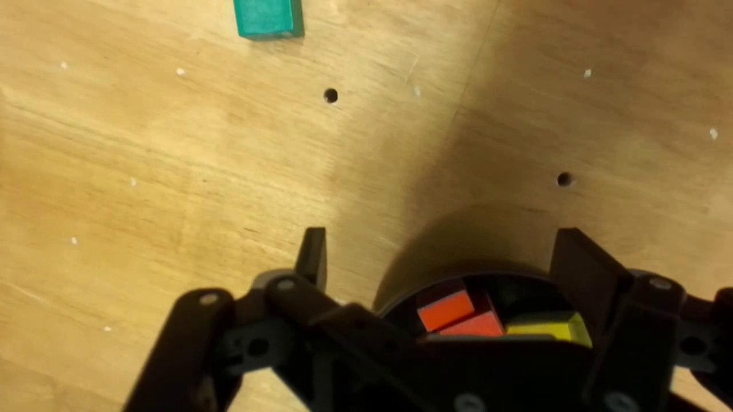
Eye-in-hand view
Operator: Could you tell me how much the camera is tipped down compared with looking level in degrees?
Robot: 74
